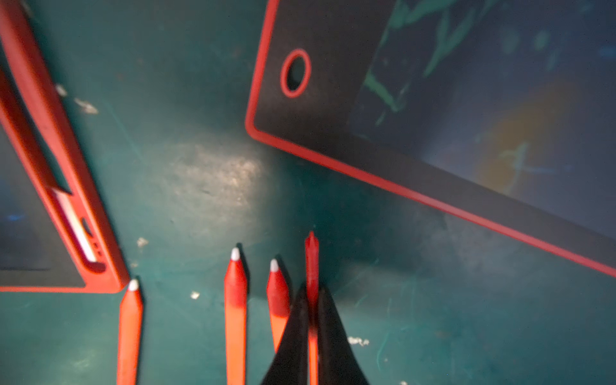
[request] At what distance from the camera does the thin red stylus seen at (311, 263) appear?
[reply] 0.087 m
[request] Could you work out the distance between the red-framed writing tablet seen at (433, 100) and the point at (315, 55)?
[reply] 0.037 m
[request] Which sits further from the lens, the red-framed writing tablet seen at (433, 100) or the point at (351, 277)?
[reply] The point at (351, 277)
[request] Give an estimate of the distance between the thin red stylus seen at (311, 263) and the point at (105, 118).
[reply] 0.085 m
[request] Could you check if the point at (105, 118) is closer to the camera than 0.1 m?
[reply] Yes
